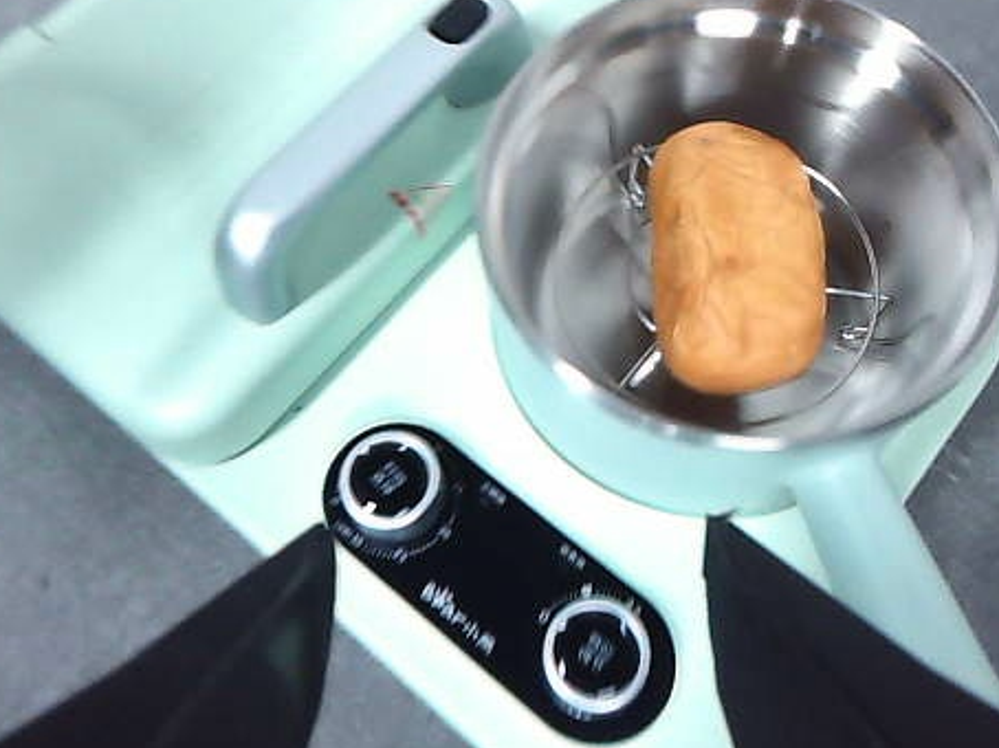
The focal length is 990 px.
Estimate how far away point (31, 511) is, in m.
0.400
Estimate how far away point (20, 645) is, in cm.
37.8
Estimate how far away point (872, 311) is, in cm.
32.6
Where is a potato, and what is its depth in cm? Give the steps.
Position in the image: (740, 236)
Edge pixels: (734, 123), (742, 391)
Span in the image = √((742 − 734)² + (391 − 123)²) = 268 px
Real span ≈ 8.5 cm
Depth = focal length × real span ÷ span in the image = 990 × 8.5 ÷ 268 = 31.4 cm
